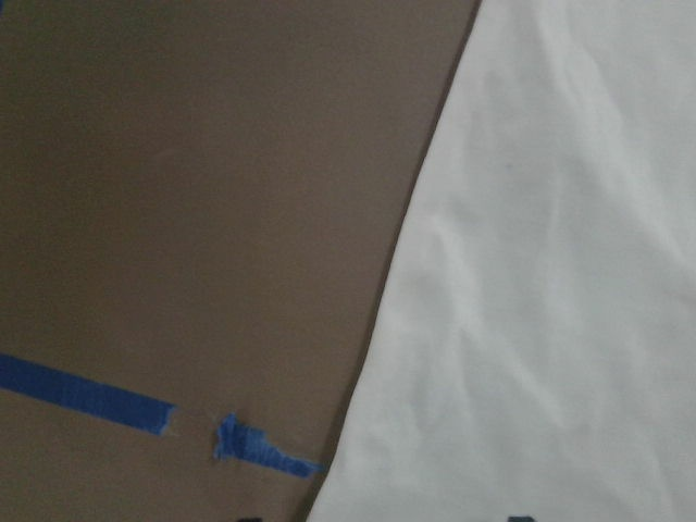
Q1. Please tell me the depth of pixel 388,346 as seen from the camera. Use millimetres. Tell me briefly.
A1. That's 156 mm.

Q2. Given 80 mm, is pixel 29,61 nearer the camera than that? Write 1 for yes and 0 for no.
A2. 0

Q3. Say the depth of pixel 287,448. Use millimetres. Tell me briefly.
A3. Maybe 155 mm.

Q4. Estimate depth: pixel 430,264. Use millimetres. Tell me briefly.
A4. 158 mm or so.

